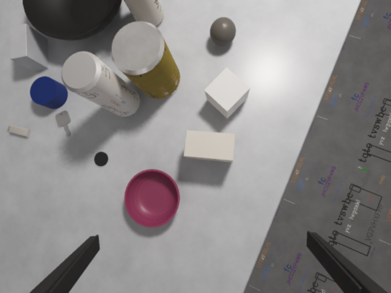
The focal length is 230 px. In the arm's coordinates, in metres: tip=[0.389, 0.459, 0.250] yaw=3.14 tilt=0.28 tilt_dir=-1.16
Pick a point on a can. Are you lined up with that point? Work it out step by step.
Can: at (145, 59)
Spot straight below the gripper: (219, 192)
Error right in the picture ≈ -0.083 m
Error up in the picture ≈ 0.179 m
Picture right, in the arm's axes = (cos(yaw), sin(yaw)) = (cos(3.14), sin(3.14)) = (-1.000, 0.002)
Picture up, in the arm's axes = (-sin(yaw), cos(yaw)) = (-0.002, -1.000)
Move = error right · picture right + error up · picture up = -0.083 · (-1.000, 0.002) + 0.179 · (-0.002, -1.000) = (0.083, -0.179) m
Target = tip + move = (0.389, 0.459) + (0.083, -0.179) = (0.472, 0.280) m
Distance to move = √(0.083² + (-0.179)²) = 0.197 m
Lined up (within 0.02 m)? 0.197 ≥ 0.02, so no
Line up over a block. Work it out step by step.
Block: at (209, 146)
Spot straight below the gripper: (219, 192)
Error right in the picture ≈ -0.009 m
Error up in the picture ≈ 0.070 m
Picture right, in the arm's axes = (cos(yaw), sin(yaw)) = (cos(3.14), sin(3.14)) = (-1.000, 0.002)
Picture up, in the arm's axes = (-sin(yaw), cos(yaw)) = (-0.002, -1.000)
Move = error right · picture right + error up · picture up = -0.009 · (-1.000, 0.002) + 0.070 · (-0.002, -1.000) = (0.009, -0.070) m
Target = tip + move = (0.389, 0.459) + (0.009, -0.070) = (0.398, 0.389) m
Distance to move = √(0.009² + (-0.070)²) = 0.071 m
Already lined up (within 0.02 m)? 0.071 ≥ 0.02, so no
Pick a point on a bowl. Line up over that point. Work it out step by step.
Bowl: at (151, 197)
Spot straight below the gripper: (219, 192)
Error right in the picture ≈ -0.112 m
Error up in the picture ≈ -0.007 m
Picture right, in the arm's axes = (cos(yaw), sin(yaw)) = (cos(3.14), sin(3.14)) = (-1.000, 0.002)
Picture up, in the arm's axes = (-sin(yaw), cos(yaw)) = (-0.002, -1.000)
Move = error right · picture right + error up · picture up = -0.112 · (-1.000, 0.002) + (-0.007) · (-0.002, -1.000) = (0.112, 0.007) m
Target = tip + move = (0.389, 0.459) + (0.112, 0.007) = (0.501, 0.466) m
Distance to move = √(0.112² + 0.007²) = 0.112 m
Already lined up (within 0.02 m)? 0.112 ≥ 0.02, so no
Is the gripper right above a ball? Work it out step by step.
Ball: at (222, 31)
Spot straight below the gripper: (219, 192)
Error right in the picture ≈ 0.016 m
Error up in the picture ≈ 0.251 m
Picture right, in the arm's axes = (cos(yaw), sin(yaw)) = (cos(3.14), sin(3.14)) = (-1.000, 0.002)
Picture up, in the arm's axes = (-sin(yaw), cos(yaw)) = (-0.002, -1.000)
Move = error right · picture right + error up · picture up = 0.016 · (-1.000, 0.002) + 0.251 · (-0.002, -1.000) = (-0.017, -0.251) m
Target = tip + move = (0.389, 0.459) + (-0.017, -0.251) = (0.372, 0.208) m
Distance to move = √((-0.017)² + (-0.251)²) = 0.252 m
Lined up (within 0.02 m)? 0.252 ≥ 0.02, so no
